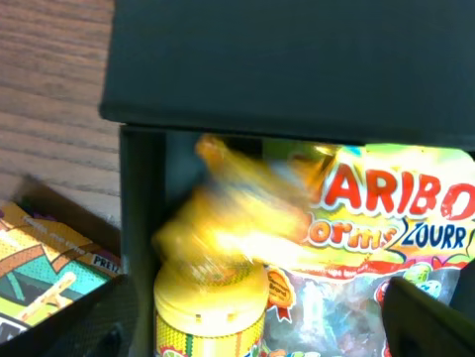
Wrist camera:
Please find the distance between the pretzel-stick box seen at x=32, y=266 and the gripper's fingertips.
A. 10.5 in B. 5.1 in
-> B
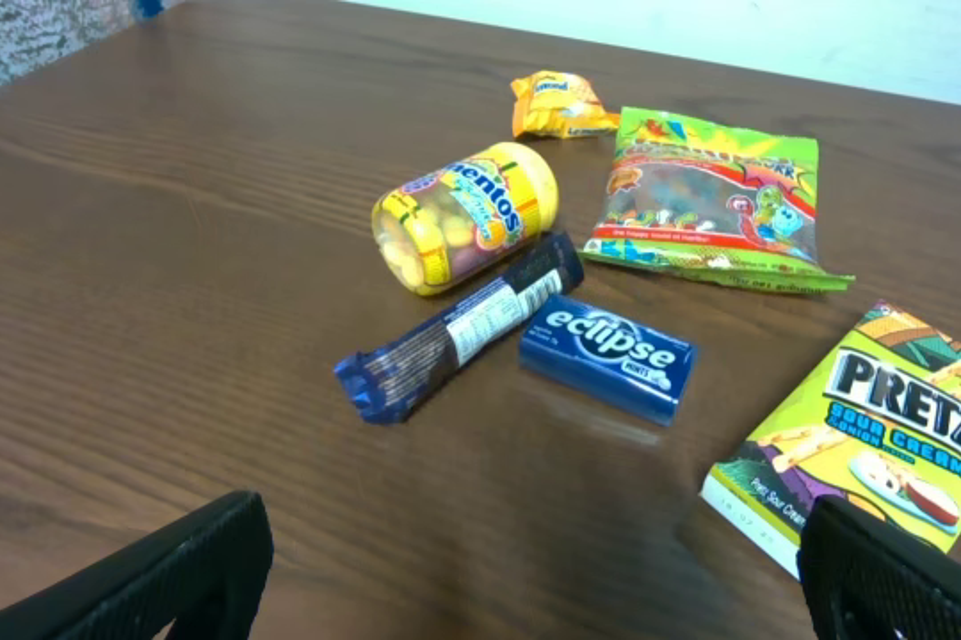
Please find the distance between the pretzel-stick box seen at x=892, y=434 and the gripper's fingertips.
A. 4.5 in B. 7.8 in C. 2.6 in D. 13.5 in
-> B
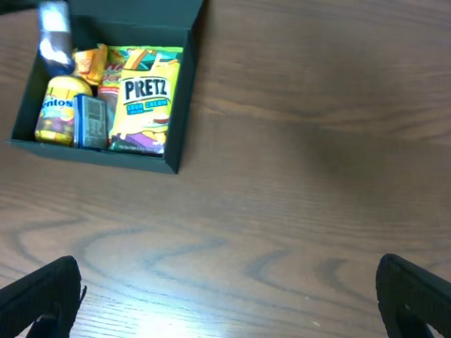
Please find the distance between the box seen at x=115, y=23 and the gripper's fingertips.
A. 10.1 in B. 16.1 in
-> B
